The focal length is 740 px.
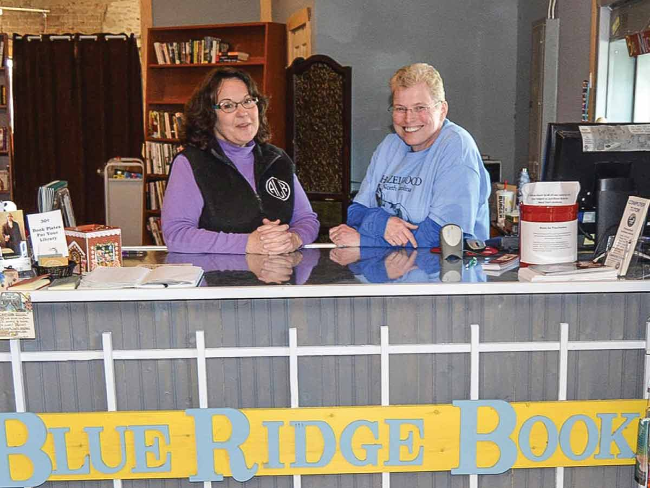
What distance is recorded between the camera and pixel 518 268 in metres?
2.29

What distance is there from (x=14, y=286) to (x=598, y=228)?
1.88 meters

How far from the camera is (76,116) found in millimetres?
7496

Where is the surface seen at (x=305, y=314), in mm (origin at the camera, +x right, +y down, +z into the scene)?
(-55, 202, 2125)

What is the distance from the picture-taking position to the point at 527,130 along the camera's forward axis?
5.05 meters

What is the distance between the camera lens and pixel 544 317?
2.16m

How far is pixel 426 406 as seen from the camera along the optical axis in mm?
2121

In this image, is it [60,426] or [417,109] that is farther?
[417,109]

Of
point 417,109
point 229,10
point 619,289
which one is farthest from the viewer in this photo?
point 229,10

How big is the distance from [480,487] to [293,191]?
1376 mm

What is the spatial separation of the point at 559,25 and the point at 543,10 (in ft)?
1.10

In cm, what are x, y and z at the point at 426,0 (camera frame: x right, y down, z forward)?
(71, -172, 522)

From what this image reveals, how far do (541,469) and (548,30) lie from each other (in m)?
3.15

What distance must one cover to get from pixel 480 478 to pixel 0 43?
669 centimetres

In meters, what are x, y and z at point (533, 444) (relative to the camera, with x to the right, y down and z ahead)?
(0.61, 0.58, 2.15)

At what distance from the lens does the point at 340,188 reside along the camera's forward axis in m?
5.06

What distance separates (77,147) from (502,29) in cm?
443

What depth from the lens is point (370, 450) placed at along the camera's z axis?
2.13 m

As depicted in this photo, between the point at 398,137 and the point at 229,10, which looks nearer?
the point at 398,137

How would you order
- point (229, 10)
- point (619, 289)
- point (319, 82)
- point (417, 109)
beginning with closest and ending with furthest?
point (619, 289) < point (417, 109) < point (319, 82) < point (229, 10)

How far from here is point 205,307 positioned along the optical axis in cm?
211

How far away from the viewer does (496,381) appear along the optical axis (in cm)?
219

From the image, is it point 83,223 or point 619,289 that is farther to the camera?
point 83,223
